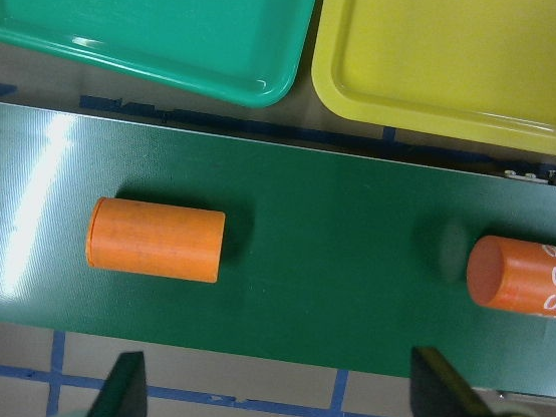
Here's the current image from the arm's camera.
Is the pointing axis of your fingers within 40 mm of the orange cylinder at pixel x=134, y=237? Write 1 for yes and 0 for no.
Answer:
0
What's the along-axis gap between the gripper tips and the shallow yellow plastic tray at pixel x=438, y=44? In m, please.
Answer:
0.221 m
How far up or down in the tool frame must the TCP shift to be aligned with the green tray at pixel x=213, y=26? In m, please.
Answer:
Up: 0.164 m
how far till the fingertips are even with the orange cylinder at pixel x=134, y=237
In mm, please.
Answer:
127 mm
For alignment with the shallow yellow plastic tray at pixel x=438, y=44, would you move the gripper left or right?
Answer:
Right
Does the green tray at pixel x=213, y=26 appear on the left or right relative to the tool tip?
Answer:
Left
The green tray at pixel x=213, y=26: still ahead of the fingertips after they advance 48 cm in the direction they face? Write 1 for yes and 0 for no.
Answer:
0
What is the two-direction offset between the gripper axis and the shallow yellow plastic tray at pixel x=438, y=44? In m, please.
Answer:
Right: 0.141 m, then up: 0.151 m
